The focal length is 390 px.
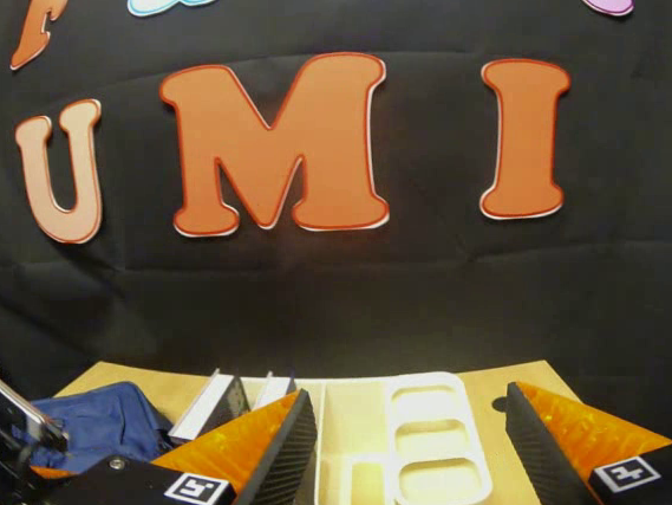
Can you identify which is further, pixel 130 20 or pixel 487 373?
pixel 487 373

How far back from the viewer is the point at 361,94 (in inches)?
21.82

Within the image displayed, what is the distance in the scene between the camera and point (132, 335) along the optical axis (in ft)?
2.421

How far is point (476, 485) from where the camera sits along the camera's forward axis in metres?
0.330

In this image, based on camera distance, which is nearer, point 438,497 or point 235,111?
point 438,497

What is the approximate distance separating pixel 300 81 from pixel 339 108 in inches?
3.24

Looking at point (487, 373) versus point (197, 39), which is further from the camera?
point (487, 373)

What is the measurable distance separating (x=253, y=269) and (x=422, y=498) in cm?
49.3

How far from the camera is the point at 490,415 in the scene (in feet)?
2.004

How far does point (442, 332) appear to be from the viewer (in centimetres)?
71.6

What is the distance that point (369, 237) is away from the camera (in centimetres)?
64.3

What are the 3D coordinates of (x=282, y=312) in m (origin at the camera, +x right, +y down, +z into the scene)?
(-0.101, 0.129, 0.701)

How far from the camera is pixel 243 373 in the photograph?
0.767m

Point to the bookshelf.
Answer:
(228,405)

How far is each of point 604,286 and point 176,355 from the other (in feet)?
3.137

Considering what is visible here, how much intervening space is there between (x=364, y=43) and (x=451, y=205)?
1.142ft

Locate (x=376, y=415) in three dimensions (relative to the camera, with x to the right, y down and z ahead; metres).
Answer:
(0.052, 0.277, 0.516)

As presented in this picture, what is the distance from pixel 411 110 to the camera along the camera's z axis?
56.6cm
